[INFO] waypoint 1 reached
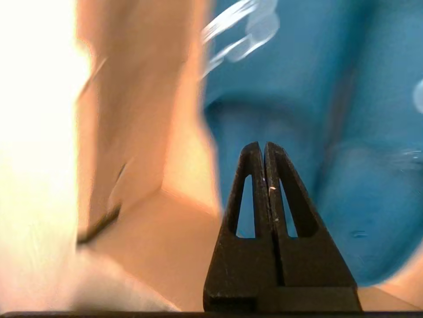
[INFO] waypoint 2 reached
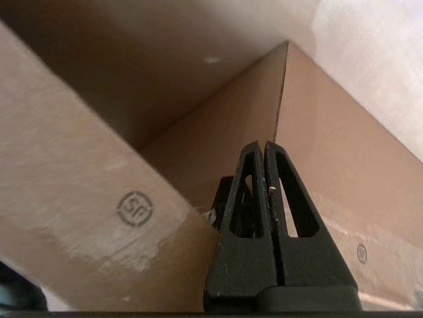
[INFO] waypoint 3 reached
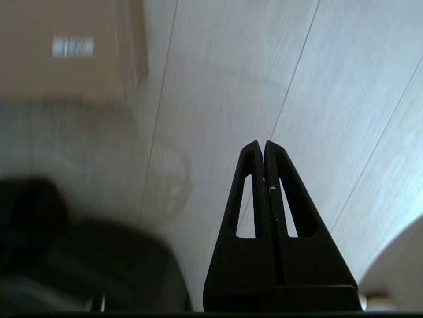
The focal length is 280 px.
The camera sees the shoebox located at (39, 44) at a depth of 12.0 inches.
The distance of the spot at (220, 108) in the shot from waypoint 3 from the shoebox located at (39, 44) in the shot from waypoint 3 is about 10.3 inches.
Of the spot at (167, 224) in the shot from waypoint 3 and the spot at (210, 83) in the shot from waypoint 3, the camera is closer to the spot at (210, 83) in the shot from waypoint 3.
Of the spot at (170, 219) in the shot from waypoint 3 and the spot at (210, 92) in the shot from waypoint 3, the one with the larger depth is the spot at (170, 219) in the shot from waypoint 3.
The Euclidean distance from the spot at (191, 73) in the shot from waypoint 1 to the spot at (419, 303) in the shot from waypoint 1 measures 12.0 inches.
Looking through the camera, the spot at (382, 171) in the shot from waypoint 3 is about 20.6 inches away.
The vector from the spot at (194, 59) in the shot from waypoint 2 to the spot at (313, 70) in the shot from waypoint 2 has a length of 3.2 inches.
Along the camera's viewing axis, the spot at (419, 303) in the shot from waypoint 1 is 9.8 inches out.
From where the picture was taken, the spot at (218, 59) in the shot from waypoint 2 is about 7.5 inches away.
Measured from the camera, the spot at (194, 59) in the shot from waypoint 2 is 7.7 inches away.
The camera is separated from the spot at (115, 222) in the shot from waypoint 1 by 10.2 inches.
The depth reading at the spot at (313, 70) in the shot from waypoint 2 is 6.6 inches.
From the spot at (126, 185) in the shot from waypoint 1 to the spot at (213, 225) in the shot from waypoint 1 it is 3.6 inches.
